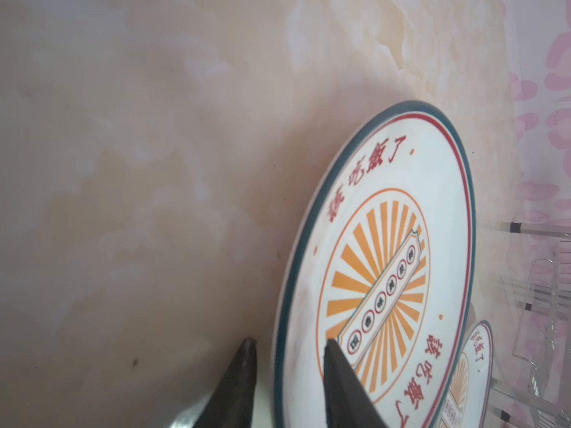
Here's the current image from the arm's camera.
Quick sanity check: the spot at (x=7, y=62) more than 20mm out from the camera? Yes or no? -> Yes.
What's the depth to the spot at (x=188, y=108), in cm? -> The spot at (x=188, y=108) sits about 7.7cm away.
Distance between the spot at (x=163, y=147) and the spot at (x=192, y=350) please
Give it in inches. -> Looks like 2.5in.
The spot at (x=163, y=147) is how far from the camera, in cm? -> Around 7.4cm.
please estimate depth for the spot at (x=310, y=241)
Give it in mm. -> Estimated at 92mm.
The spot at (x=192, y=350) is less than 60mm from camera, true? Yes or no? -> No.
